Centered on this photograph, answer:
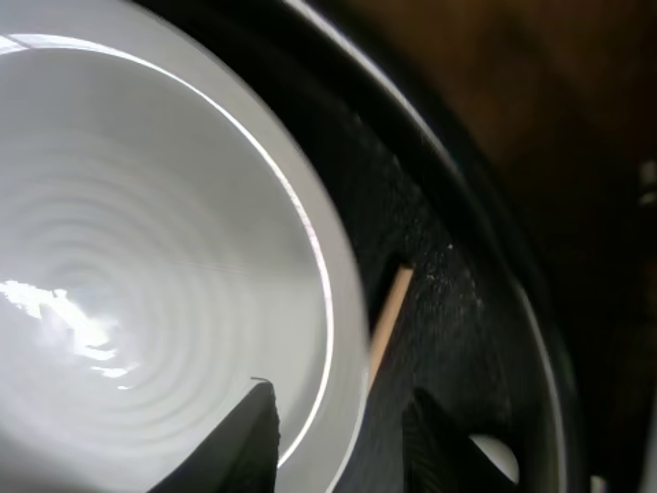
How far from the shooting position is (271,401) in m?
0.09

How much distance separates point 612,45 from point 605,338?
0.256 feet

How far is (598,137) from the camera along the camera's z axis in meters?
0.11

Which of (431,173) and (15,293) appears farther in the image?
(15,293)

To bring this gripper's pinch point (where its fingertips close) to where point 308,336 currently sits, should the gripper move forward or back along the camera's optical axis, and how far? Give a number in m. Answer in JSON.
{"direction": "forward", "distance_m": 0.042}

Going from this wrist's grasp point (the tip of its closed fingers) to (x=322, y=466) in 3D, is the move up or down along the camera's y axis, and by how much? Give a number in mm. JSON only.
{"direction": "down", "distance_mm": 39}

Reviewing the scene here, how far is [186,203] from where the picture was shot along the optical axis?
0.431ft

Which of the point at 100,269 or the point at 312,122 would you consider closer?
the point at 312,122

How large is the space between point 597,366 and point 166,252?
13.2 cm

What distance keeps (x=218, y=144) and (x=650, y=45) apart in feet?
0.37

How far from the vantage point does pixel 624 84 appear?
10.8 cm

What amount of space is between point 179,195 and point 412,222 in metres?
0.07

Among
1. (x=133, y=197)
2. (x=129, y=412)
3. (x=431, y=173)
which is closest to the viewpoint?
(x=431, y=173)

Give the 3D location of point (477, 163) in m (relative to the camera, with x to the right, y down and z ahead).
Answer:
(0.037, -0.021, 0.111)

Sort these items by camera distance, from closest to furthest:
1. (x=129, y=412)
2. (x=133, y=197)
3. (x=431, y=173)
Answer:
1. (x=431, y=173)
2. (x=133, y=197)
3. (x=129, y=412)

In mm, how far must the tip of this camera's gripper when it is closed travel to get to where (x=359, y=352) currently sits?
43

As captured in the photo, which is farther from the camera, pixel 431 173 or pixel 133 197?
pixel 133 197

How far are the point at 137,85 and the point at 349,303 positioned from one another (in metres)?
0.09

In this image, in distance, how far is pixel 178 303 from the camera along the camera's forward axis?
0.14m

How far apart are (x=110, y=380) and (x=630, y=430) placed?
16.7 cm

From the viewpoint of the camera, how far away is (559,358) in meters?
0.12

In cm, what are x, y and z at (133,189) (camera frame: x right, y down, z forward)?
(-5.8, -1.7, 13.3)

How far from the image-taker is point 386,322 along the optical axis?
0.432ft

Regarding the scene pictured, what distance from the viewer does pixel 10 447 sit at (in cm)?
16.7

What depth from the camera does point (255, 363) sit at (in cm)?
14.3

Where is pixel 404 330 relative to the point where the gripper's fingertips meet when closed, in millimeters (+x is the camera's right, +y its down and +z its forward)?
(22, -9, 38)

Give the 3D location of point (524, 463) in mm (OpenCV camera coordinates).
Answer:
(59, 66, 133)
